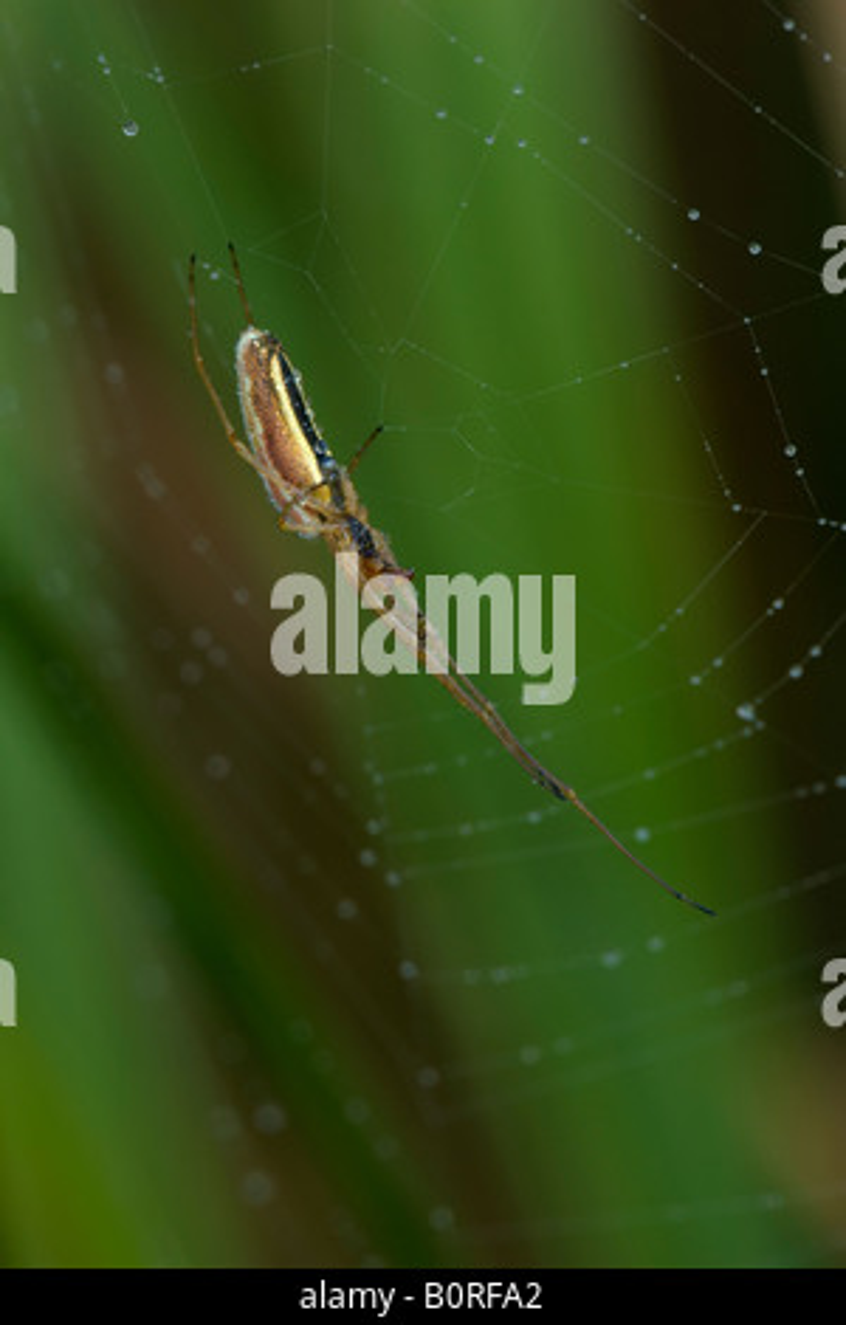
1. Give an estimate of the overall length of the long-jawed orb weaver spider near 348,522.
about 2.8 centimeters
2. Need depth of the long-jawed orb weaver spider near 348,522 from the camera.
about 8.0 centimeters
